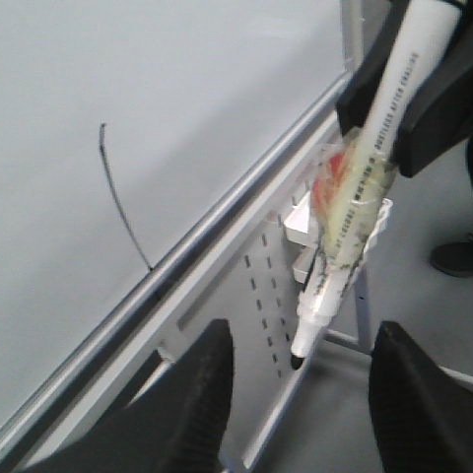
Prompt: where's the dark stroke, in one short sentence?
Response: The dark stroke is on the white surface.

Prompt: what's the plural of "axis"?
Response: axes

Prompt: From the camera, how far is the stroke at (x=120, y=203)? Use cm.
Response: 38.4

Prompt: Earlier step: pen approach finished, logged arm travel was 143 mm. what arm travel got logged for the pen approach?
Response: 143 mm

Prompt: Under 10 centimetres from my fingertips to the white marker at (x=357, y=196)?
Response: yes

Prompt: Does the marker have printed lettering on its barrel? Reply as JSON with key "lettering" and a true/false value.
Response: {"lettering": true}

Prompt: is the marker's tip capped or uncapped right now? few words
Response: uncapped, tip exposed

